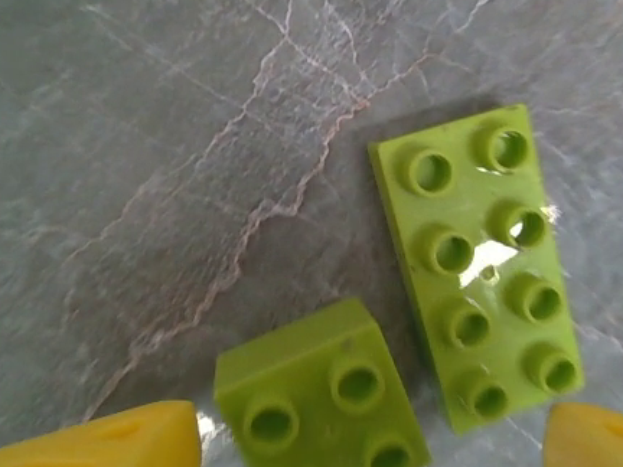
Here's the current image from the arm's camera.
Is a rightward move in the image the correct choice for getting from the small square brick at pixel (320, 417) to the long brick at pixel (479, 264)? yes
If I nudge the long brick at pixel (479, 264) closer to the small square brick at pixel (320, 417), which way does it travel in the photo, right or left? left
